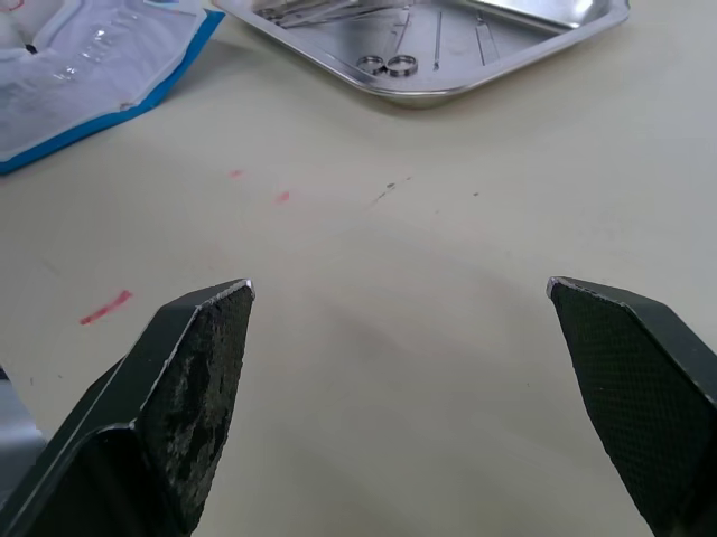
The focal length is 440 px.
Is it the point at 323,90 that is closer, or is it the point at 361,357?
the point at 361,357

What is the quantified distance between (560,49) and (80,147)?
27.5 centimetres

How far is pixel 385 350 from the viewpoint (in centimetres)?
13.9

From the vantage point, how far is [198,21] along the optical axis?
0.942 ft

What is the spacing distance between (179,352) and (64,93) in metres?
0.317

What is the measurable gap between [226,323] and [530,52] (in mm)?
232

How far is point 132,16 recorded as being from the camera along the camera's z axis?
1.042 ft

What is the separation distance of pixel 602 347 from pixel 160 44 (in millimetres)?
326

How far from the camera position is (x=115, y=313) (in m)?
0.160

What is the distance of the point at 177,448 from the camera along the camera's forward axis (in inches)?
2.42

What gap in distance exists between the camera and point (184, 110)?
0.872 ft

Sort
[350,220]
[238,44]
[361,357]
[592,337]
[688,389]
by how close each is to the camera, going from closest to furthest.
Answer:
[688,389]
[592,337]
[361,357]
[350,220]
[238,44]

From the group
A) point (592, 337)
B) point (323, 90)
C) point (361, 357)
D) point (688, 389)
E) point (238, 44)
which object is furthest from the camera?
point (238, 44)

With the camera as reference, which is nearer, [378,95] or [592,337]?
[592,337]

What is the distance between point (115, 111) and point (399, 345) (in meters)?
0.238

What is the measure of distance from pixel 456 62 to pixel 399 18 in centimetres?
9.7

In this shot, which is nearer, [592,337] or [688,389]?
[688,389]

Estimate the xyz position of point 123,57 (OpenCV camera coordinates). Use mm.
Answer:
(-165, -146, 307)

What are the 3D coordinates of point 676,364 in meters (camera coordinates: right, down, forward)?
(0.045, 0.014, 0.061)

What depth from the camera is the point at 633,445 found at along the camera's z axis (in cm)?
7.0

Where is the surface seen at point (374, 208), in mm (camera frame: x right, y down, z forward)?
(7, -24, 195)

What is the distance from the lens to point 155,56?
29.3cm

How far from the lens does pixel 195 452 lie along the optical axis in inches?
2.60
